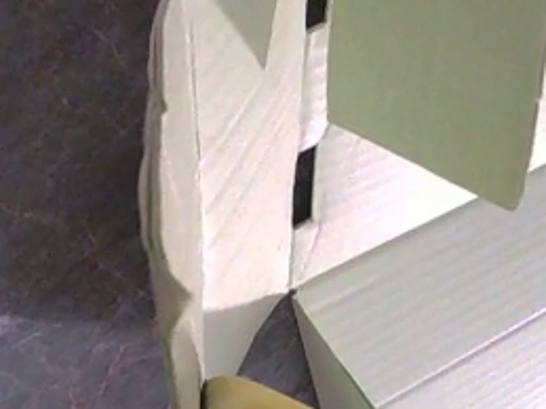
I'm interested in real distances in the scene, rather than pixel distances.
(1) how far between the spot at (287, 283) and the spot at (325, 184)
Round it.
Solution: 2 cm
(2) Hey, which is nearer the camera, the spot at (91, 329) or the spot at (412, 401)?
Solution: The spot at (91, 329)
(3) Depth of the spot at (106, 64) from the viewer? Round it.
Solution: 13 cm
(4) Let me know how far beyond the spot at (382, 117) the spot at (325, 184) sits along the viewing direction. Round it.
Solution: 3 cm
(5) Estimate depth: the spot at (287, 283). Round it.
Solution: 17 cm
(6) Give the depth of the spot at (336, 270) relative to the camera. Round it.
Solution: 18 cm
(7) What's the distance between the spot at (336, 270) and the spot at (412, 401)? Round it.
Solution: 4 cm
